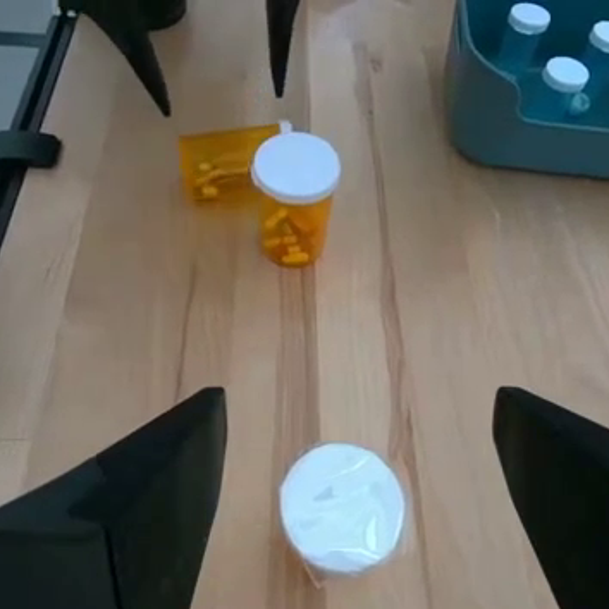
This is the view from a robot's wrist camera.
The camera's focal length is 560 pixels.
- Using screen coordinates where y increases downward, is the dy needed to move a cursor from the close white cap at (343, 501) to the bottle at (518, 36) positive or negative?
- Negative
- Which side of the close white cap at (343, 501) would I tap, right or left as seen in the image, to move it closer to the bottle at (518, 36)?
- Left
- Would a gripper nudging the bottle at (518, 36) straight to the image's vertical midline push it right or left?
- Left
- Suppose a depth sensor read the close white cap at (343, 501) as exactly as far away as the bottle at (518, 36), and the reading for the bottle at (518, 36) was accurate. Was the reading for the close white cap at (343, 501) too low or too high?
- Too high
- If the camera moved only as far as the close white cap at (343, 501) is away, would it still fall short of the bottle at (518, 36)?
- Yes
